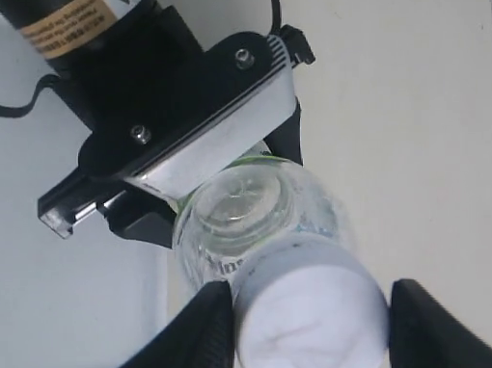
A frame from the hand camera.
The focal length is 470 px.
Operator: Determine the lateral and vertical displacement of the end effector required to align it with the white bottle cap in the gripper's own frame. Answer in cm.
Robot: right: 0.0, up: 1.2
Operator: Work out how far the white bottle cap is from the camera's viewpoint. Answer in cm. Number only.
Robot: 10.2
